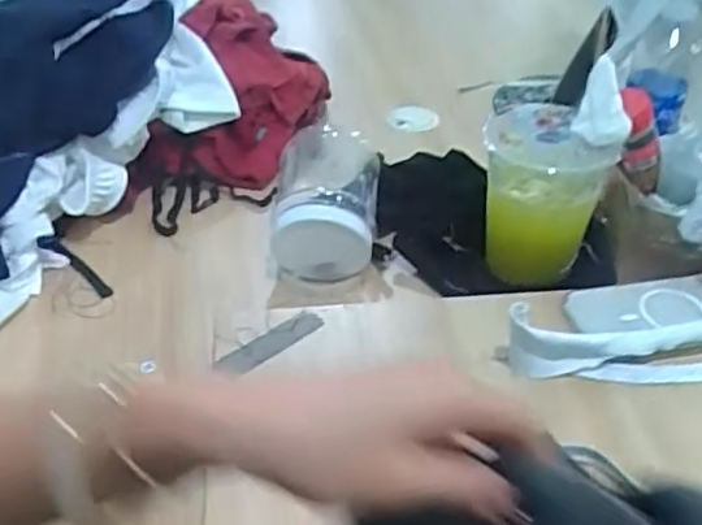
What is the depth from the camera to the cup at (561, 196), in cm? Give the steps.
Edge pixels: (547, 103), (547, 286)
Real size across the line of sight ≈ 16.9 cm
Size in pixels = 286 - 103 = 183 px
Focal length ≈ 740 px
Distance = focal length × real size / size in pixels = 740 × 16.9 / 183 = 68.3 cm
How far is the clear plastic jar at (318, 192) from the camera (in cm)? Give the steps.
Edge pixels: (334, 126), (315, 283)
Real size across the line of sight ≈ 15.3 cm
Size in pixels = √((334 - 315)² + (283 - 126)²) = 158 px
Distance = focal length × real size / size in pixels = 740 × 15.3 / 158 = 71.7 cm
